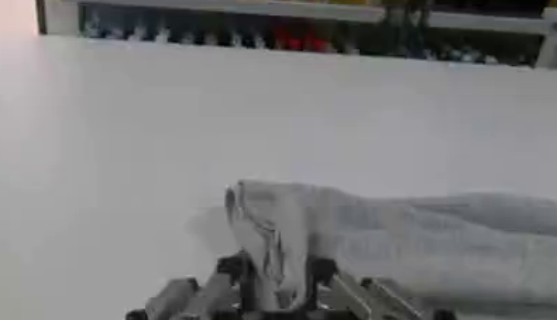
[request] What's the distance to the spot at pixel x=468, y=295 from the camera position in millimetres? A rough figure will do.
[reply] 223
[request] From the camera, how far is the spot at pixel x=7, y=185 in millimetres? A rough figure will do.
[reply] 265
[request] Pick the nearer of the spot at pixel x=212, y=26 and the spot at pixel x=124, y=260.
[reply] spot at pixel x=124, y=260
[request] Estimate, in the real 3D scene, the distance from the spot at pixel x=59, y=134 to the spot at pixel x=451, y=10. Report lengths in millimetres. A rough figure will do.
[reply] 1302
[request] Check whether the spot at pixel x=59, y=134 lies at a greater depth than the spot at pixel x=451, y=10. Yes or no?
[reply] No
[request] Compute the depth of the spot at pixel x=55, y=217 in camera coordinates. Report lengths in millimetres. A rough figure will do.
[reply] 245
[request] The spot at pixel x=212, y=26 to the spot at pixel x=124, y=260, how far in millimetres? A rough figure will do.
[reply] 1355
